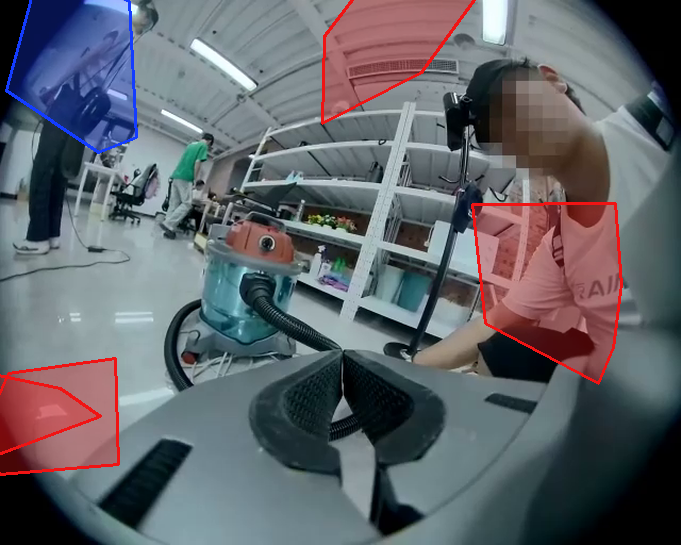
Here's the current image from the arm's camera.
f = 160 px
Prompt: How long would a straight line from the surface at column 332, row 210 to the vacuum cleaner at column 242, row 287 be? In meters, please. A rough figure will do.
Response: about 1.8 m

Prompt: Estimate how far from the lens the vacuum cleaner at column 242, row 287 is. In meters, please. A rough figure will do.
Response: about 0.4 m

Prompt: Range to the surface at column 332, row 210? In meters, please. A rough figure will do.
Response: about 2.0 m

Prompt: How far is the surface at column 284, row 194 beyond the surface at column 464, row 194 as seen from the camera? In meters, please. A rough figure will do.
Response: about 0.7 m

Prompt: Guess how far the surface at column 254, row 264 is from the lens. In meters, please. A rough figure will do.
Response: about 0.4 m

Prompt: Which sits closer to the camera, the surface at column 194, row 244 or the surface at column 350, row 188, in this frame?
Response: the surface at column 350, row 188

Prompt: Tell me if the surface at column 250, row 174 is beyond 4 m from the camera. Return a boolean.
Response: false

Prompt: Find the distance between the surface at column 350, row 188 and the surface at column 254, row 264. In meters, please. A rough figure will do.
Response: about 1.1 m

